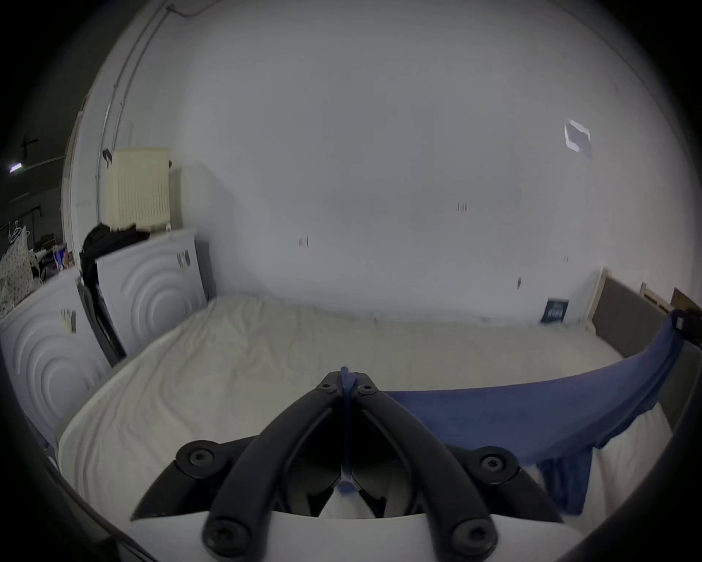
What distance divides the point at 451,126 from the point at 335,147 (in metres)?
0.471

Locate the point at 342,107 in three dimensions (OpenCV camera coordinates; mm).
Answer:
(-38, -711, 651)

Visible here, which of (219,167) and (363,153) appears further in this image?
(219,167)

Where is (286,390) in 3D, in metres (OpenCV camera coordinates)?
(-0.158, 0.264, 0.450)

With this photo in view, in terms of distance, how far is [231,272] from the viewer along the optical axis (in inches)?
41.27

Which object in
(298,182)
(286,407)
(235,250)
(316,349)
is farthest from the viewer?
(235,250)

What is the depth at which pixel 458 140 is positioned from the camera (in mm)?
611

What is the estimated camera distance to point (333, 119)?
678mm

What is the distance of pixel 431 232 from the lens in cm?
76.5

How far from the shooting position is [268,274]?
39.13 inches

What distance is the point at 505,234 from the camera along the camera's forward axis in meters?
0.693

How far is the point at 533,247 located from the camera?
67.3 cm

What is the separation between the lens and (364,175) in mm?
743

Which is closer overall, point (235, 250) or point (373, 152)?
point (373, 152)

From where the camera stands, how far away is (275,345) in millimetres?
609

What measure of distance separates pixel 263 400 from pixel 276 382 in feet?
0.205

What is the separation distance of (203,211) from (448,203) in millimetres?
1253

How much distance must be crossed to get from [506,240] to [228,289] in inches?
56.98

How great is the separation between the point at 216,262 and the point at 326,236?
70.7 centimetres

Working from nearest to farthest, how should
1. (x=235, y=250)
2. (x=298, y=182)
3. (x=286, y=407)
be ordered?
1. (x=286, y=407)
2. (x=298, y=182)
3. (x=235, y=250)

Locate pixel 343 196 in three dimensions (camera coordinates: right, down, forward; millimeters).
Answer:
(-31, -343, 791)

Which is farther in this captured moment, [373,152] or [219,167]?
[219,167]

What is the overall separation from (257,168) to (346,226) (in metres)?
0.513
